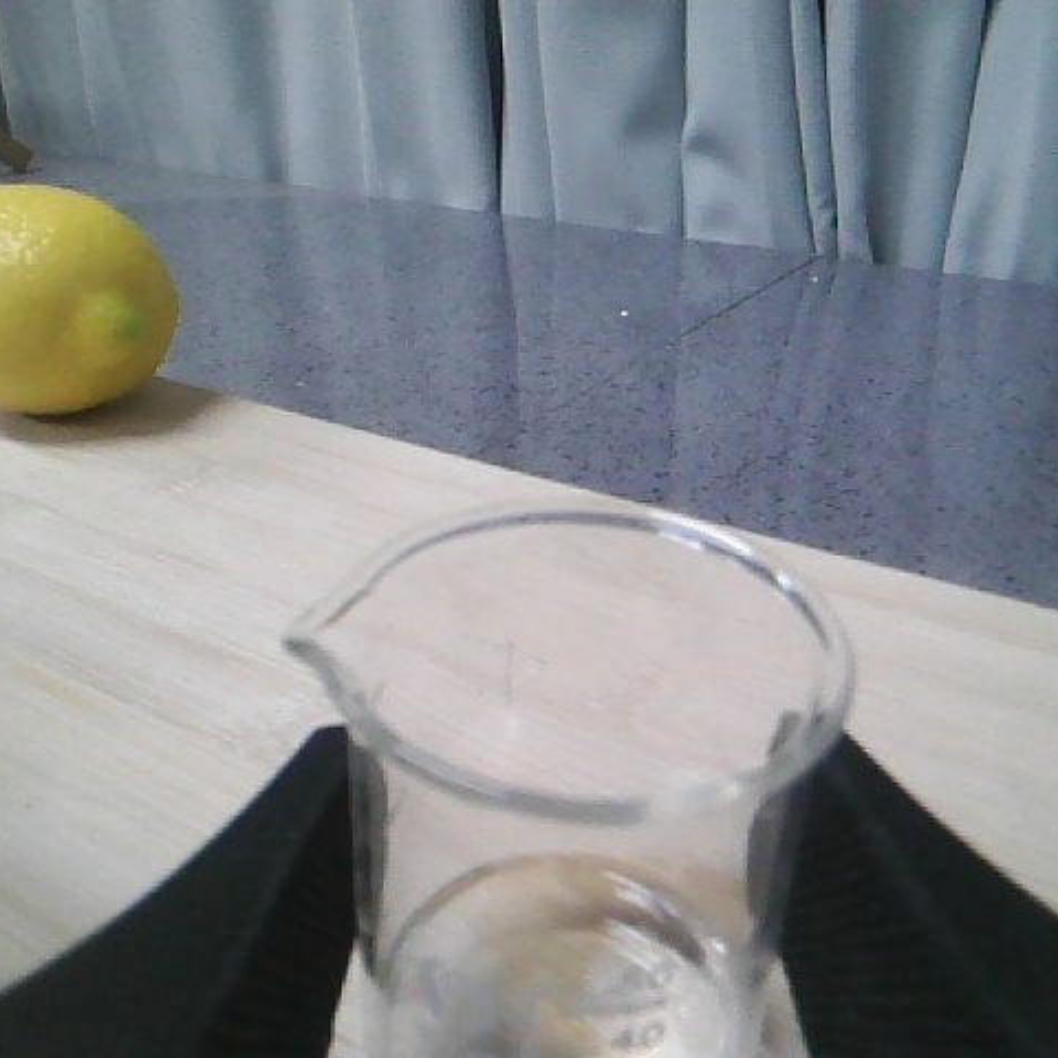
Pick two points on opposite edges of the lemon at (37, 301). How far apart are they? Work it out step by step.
Real span ≈ 6.1 cm
Endpoints: (37, 186), (37, 413)
Apparent span = 413 − 186 = 227 px
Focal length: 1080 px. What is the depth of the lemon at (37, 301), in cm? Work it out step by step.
Depth = focal length × real span ÷ apparent span = 1080 × 6.1 ÷ 227 = 29.0 cm
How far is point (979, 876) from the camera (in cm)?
8.3
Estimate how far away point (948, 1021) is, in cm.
6.9
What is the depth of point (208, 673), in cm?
20.0
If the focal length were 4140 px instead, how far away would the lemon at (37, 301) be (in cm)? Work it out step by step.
Depth = focal length × real span ÷ apparent span = 4140 × 6.1 ÷ 227 = 111.3 cm
